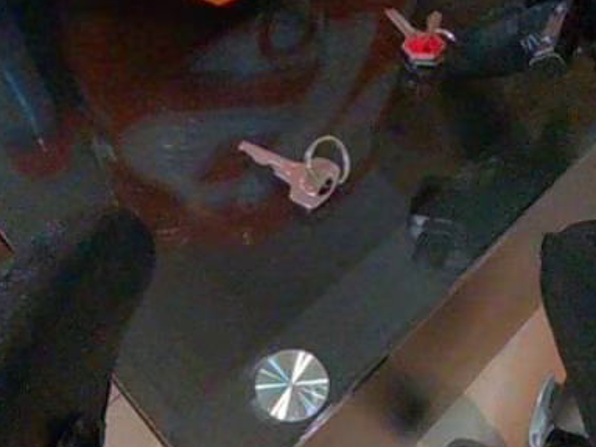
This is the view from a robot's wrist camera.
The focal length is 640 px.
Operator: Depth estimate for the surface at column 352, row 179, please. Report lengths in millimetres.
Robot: ~296 mm.
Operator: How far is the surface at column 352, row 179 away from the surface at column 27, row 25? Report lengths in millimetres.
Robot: ~224 mm.
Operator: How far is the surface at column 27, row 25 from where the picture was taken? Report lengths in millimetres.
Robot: ~369 mm.
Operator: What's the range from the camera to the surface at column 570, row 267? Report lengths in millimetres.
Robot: ~94 mm.
